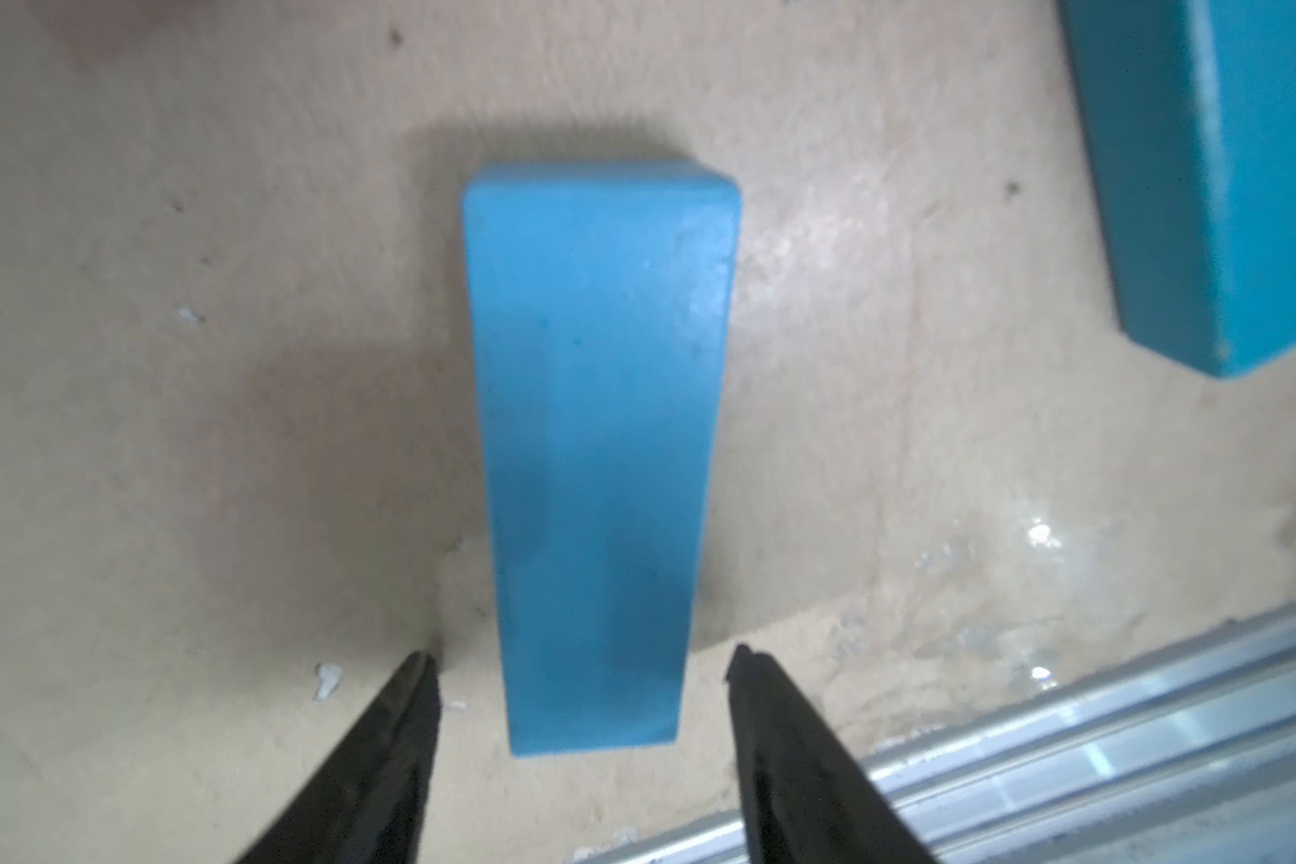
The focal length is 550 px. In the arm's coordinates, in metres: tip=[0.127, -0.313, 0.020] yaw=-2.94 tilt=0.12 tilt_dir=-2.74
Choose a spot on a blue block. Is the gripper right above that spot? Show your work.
Blue block: at (1230, 5)
Going straight down, the gripper lands at: (600, 683)
Offset right in the picture ≈ 0.058 m
Offset up in the picture ≈ 0.093 m
Picture right, in the arm's axes = (cos(yaw), sin(yaw)) = (cos(-2.94), sin(-2.94)) = (-0.980, -0.200)
Picture up, in the arm's axes = (-sin(yaw), cos(yaw)) = (0.200, -0.980)
Move = offset right × picture right + offset up × picture up = 0.058 × (-0.980, -0.200) + 0.093 × (0.200, -0.980) = (-0.038, -0.103) m
Goal = tip + move = (0.127, -0.313) + (-0.038, -0.103) = (0.089, -0.416) m
Distance to move = √((-0.038)² + (-0.103)²) = 0.110 m
Lined up (within 0.02 m)? 0.110 ≥ 0.02, so no
